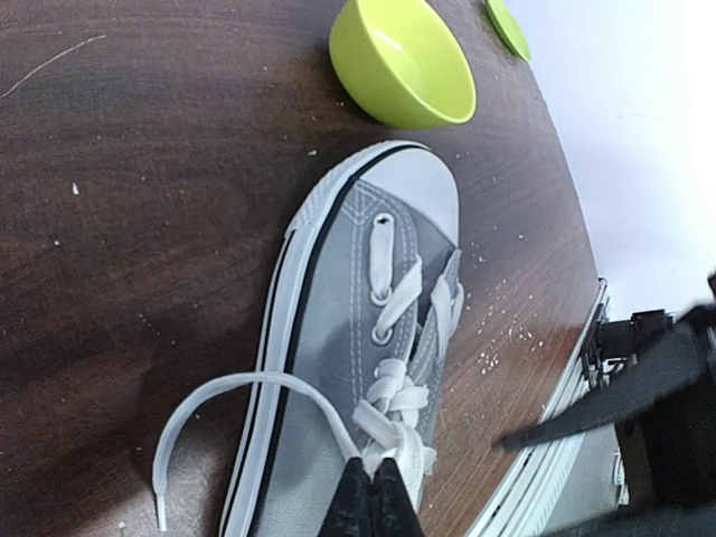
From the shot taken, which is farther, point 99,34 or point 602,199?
point 602,199

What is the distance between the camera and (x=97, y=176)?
0.116m

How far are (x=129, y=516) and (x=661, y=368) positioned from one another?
0.195 m

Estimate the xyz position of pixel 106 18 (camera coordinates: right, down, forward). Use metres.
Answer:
(-0.121, -0.121, 0.116)

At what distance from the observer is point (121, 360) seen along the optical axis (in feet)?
0.375

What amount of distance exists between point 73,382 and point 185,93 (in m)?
0.130

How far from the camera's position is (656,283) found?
0.615m

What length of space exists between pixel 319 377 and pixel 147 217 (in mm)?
92

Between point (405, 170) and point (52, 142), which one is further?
point (405, 170)

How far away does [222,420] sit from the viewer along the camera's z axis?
13.8 cm

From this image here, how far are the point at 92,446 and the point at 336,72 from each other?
222mm

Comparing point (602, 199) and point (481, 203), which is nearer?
point (481, 203)

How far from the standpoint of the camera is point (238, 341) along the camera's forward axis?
14.9 centimetres

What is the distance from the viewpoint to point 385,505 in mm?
70

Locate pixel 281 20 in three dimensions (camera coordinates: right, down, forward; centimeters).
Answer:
(-5.3, -16.0, 19.1)

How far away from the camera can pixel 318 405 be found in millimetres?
137

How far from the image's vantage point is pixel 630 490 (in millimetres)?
121

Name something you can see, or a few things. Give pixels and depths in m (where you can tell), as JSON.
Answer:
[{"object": "laces", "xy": [393, 387]}, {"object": "plate", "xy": [510, 26], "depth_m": 0.520}, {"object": "bowl", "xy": [406, 63], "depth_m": 0.247}]
